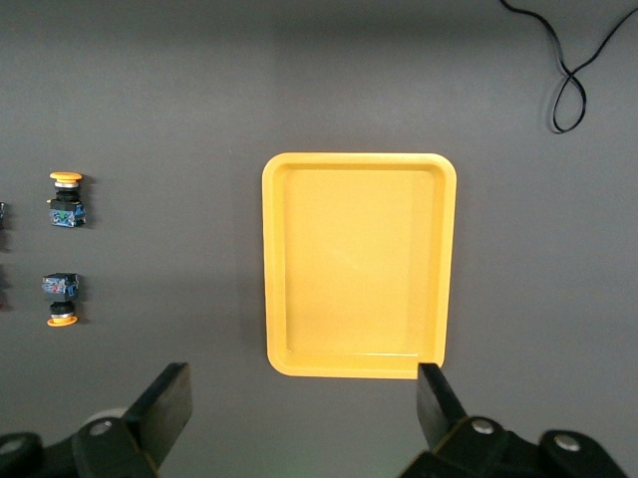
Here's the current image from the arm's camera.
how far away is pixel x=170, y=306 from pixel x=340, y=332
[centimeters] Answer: 27.1
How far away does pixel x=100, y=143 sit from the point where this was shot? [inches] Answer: 22.3
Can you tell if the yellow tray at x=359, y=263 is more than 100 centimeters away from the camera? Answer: nope
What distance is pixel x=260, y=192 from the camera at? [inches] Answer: 22.2
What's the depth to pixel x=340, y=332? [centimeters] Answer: 59.8
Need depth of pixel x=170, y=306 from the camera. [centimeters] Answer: 61.0
